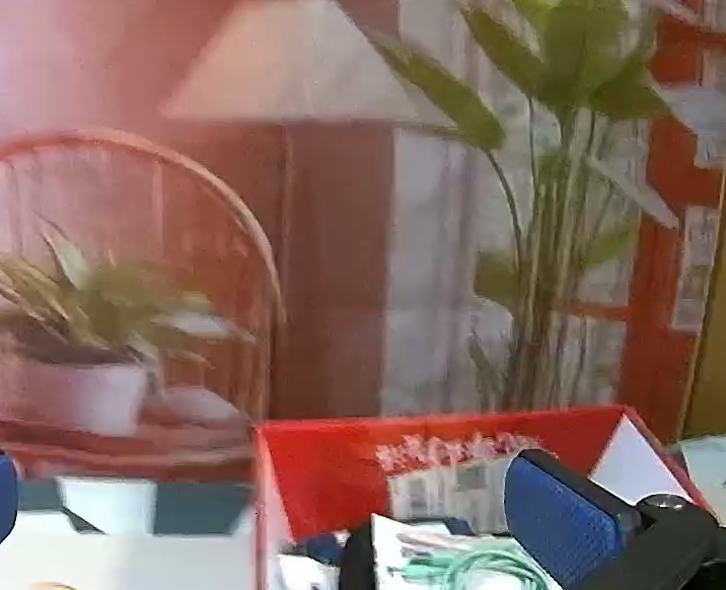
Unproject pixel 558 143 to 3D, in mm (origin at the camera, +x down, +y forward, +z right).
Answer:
(-152, 742, 201)

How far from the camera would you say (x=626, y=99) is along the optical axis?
0.732 meters

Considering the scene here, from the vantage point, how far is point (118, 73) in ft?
2.156

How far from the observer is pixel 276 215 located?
0.729 meters

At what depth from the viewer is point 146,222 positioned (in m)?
0.712

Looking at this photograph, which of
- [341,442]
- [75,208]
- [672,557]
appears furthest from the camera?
[75,208]

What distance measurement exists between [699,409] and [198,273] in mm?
611

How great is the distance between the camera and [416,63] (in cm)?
69.7

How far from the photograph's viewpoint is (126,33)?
0.644 metres

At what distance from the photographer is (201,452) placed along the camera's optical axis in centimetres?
80.3

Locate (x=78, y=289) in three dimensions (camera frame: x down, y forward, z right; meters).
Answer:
(-0.005, 0.725, -0.286)

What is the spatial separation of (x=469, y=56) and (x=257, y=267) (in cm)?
29.6

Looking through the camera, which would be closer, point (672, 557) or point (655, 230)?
point (672, 557)

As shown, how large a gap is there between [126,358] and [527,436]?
41.9 cm

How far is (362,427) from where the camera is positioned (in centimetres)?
54.9

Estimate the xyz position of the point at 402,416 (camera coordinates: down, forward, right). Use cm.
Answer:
(13.2, 82.2, 4.4)

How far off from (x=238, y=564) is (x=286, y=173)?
363 millimetres

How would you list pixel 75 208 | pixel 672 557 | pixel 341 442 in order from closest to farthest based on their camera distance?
pixel 672 557 → pixel 341 442 → pixel 75 208

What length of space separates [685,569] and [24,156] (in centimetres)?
71.2

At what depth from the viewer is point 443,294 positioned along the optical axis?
78.2cm

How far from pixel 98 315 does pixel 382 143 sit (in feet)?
1.096

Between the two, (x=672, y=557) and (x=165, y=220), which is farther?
(x=165, y=220)
